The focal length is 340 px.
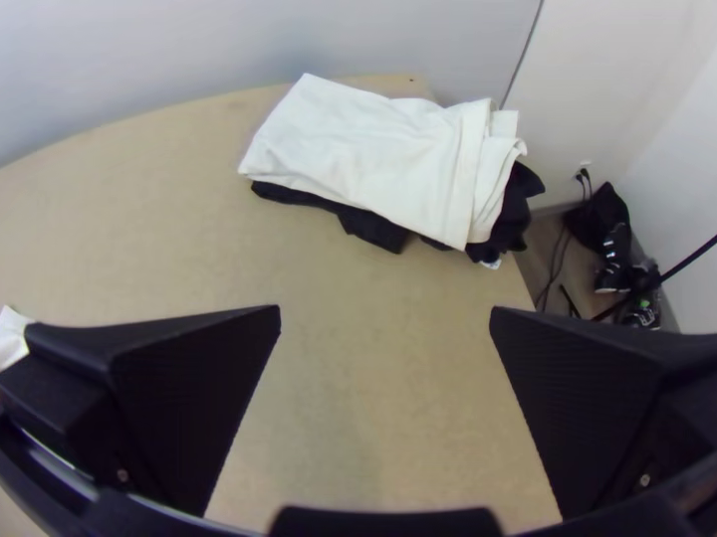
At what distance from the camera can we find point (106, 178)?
15.55 inches

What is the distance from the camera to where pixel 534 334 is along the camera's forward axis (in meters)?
0.079

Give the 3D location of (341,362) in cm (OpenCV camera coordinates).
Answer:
(-1.7, 8.9, 31.4)

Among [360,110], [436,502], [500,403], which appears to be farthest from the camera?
[360,110]

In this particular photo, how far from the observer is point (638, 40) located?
535 mm

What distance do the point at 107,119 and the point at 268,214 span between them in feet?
1.508

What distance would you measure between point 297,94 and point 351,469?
0.429 meters

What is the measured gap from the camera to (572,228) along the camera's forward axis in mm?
1412

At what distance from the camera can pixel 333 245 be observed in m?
0.367

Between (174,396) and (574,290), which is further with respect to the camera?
(574,290)

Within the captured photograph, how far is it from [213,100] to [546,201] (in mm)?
1325

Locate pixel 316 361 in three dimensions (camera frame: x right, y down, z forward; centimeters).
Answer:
(-4.0, 8.8, 31.3)

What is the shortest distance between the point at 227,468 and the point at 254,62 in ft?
1.955

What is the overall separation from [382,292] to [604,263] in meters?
1.486

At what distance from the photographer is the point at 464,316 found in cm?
33.7

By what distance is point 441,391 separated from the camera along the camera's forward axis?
0.304 metres

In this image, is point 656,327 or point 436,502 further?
point 656,327

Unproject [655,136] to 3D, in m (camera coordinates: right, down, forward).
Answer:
(1.297, -0.538, 0.987)

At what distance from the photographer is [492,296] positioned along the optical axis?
347 millimetres

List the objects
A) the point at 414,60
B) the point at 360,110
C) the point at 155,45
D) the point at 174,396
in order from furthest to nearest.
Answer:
the point at 414,60, the point at 155,45, the point at 360,110, the point at 174,396

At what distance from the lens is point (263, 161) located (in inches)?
13.95

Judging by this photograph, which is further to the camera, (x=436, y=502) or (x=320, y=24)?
(x=320, y=24)

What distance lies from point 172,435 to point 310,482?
10.25 inches
